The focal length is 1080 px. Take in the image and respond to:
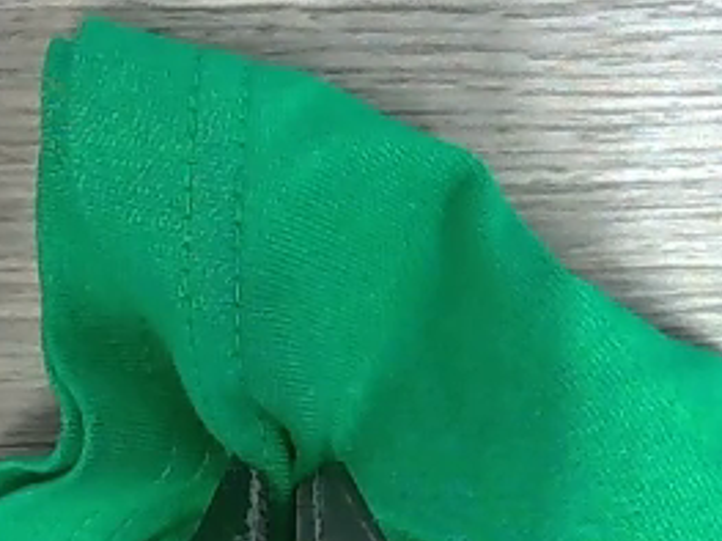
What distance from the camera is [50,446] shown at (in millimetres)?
150

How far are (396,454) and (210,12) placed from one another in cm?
6.3

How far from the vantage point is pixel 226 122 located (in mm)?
134

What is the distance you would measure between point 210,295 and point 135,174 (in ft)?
0.058

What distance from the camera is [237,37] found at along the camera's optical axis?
0.448ft

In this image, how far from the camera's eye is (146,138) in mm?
134

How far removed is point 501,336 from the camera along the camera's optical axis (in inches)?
5.58

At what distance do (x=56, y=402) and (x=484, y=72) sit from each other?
0.239 ft

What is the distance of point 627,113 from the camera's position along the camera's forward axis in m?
0.140

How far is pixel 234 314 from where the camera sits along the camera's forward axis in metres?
0.139

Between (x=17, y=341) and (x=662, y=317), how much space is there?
0.289 feet

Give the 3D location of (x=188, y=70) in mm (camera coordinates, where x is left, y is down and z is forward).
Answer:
(21, -24, 134)

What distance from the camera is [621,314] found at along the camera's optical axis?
5.64 inches

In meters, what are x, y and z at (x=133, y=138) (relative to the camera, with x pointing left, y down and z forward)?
(0.028, -0.016, 0.133)

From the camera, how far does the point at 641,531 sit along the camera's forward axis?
0.148 meters

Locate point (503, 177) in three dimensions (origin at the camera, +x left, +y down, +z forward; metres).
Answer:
(-0.018, -0.012, 0.142)

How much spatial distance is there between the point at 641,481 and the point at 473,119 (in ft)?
0.175

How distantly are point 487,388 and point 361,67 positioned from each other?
0.045 m
